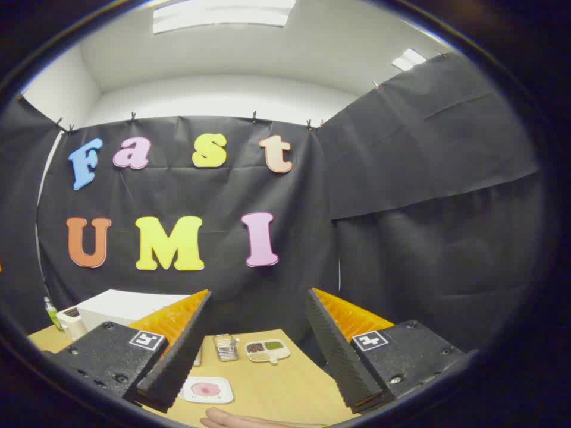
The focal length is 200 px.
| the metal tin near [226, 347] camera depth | 495 mm |
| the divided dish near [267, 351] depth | 548 mm |
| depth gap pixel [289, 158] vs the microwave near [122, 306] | 754 mm |
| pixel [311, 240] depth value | 1069 mm |
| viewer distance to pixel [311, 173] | 1176 mm |
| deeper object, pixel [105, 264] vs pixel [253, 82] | pixel [253, 82] |
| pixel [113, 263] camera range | 615 mm |
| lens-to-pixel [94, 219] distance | 599 mm |
